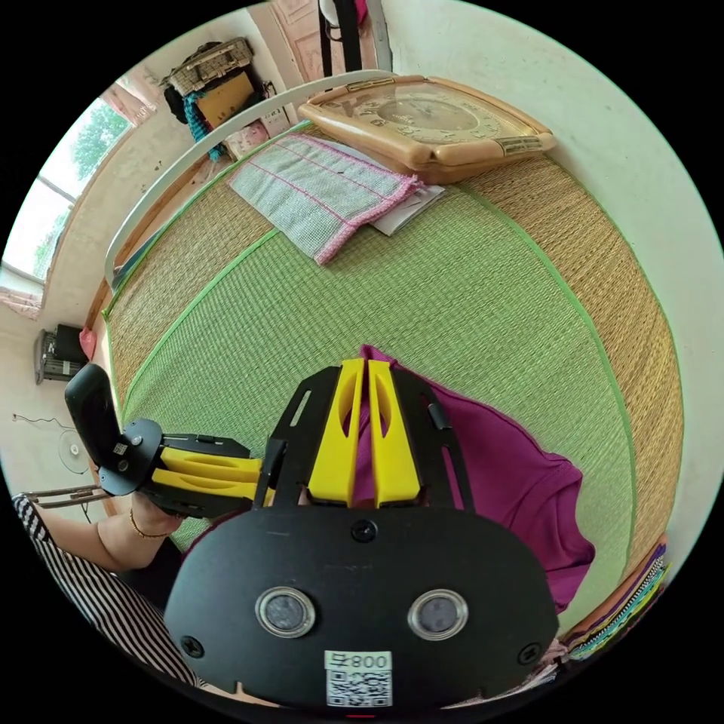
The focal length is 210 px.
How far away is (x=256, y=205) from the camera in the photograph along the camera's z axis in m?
0.207

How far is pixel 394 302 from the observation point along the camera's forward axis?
0.582 ft

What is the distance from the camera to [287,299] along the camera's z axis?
0.634 feet

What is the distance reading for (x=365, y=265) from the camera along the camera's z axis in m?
0.184

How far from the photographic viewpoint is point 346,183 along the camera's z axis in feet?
0.603

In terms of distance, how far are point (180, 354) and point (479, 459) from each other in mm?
346

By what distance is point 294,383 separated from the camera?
186 millimetres

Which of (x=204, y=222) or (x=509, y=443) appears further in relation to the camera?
(x=204, y=222)

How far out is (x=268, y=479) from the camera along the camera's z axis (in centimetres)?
6.2

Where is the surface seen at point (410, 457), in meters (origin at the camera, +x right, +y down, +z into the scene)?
(0.017, 0.031, 0.069)

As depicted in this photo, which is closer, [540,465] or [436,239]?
[540,465]

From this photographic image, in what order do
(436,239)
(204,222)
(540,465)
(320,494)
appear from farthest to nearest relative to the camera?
1. (204,222)
2. (436,239)
3. (540,465)
4. (320,494)

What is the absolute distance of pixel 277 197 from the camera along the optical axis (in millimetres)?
198

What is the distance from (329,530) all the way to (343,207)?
243 millimetres

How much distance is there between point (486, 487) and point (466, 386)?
91 millimetres

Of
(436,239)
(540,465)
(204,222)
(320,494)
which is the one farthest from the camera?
(204,222)

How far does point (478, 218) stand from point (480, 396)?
18.2cm

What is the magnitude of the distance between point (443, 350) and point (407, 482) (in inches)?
5.12

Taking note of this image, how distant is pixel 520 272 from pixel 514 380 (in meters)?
0.106

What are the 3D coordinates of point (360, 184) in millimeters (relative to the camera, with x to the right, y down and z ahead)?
(0, -200, 181)

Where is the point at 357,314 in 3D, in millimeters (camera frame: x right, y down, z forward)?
(-3, -47, 182)

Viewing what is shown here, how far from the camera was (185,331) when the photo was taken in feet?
0.697

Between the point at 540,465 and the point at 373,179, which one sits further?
the point at 373,179
